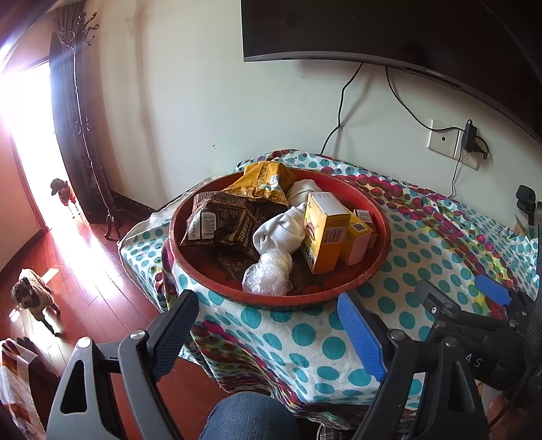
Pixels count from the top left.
How far does the camera sit from the smaller yellow box at pixel x=356, y=237? Give it in millimetres. Answer in a sentence.
The depth is 230 mm.
What distance separates the red tray at pixel x=366, y=272 from the spot at x=421, y=197? Give it in millimetres. Tell me briefly.
Just about 337 mm.
Any idea how far the white-topped yellow box at pixel x=325, y=234 is from the smaller yellow box at pixel x=356, y=237? Give it in millimetres. Answer in a sentence.
I get 49 mm.
camera distance: the red tray at pixel x=366, y=272 less than the spot at x=421, y=197? Reply YES or NO.
YES
closer to camera: the spot at x=292, y=86 or the white-topped yellow box at pixel x=325, y=234? Tell me briefly.
Going with the white-topped yellow box at pixel x=325, y=234.
The spot at x=431, y=206 closer than the spot at x=322, y=115? Reply YES or NO.
YES
Which is at less depth: the spot at x=400, y=317 or the spot at x=392, y=253? Tell me briefly.
Closer: the spot at x=400, y=317
